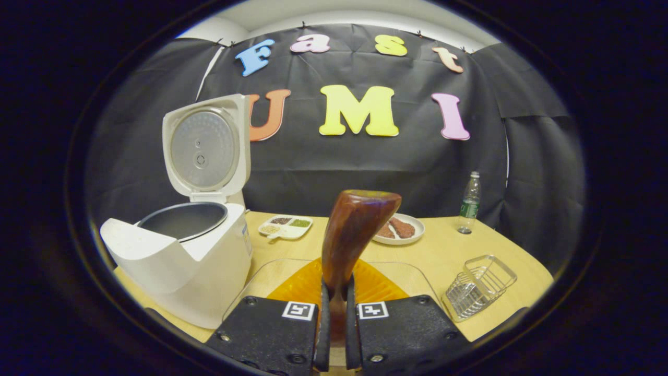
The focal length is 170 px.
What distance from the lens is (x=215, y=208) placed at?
0.282 meters

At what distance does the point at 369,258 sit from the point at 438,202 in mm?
560

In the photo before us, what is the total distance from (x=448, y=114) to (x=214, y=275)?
3.406ft

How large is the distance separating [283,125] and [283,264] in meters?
0.652

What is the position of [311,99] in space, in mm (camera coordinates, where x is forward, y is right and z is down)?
(677, -114, -493)

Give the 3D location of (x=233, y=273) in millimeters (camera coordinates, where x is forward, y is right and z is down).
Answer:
(195, -161, 148)

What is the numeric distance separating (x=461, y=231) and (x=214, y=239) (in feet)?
2.214

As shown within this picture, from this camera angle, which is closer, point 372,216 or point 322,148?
point 372,216

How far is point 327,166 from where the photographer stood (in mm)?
718

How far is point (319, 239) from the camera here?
47.6 cm

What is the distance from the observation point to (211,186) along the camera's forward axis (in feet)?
0.987

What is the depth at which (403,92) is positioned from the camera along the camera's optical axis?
0.643 meters

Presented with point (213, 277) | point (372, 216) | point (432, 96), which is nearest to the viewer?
point (372, 216)

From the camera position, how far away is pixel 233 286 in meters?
0.183

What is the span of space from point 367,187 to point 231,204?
55.6cm

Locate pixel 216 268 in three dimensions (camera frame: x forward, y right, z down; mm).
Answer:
(154, -156, 114)

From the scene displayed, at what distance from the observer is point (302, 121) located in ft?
2.267

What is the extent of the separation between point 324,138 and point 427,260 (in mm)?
651

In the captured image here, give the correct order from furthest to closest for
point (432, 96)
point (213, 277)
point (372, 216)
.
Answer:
point (432, 96) → point (213, 277) → point (372, 216)

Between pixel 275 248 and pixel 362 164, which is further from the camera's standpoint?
pixel 362 164

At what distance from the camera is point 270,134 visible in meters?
0.694

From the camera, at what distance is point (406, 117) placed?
66.3 centimetres
